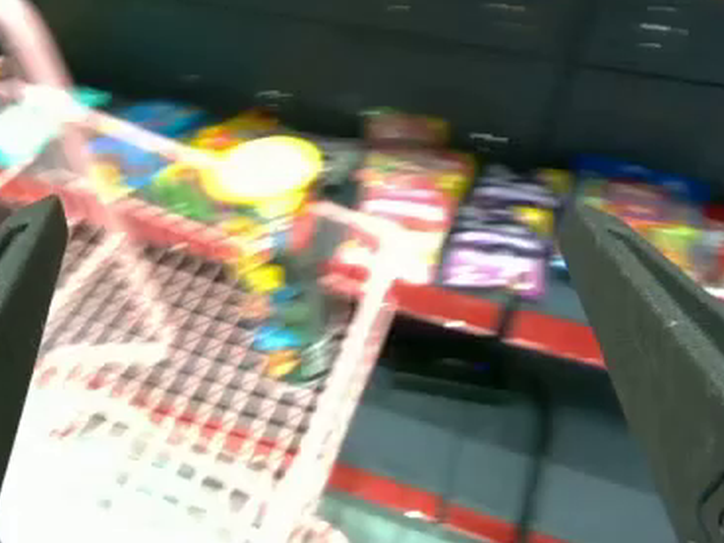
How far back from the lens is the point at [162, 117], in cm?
About 97.7 cm from the camera.
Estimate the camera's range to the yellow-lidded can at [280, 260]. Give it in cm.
46.6 cm or so.
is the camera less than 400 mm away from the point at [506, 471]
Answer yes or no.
No
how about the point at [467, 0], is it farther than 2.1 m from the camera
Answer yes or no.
No
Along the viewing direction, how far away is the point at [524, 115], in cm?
I'd say 92.9 cm.
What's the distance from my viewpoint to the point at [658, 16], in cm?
It's roughly 80.9 cm from the lens.
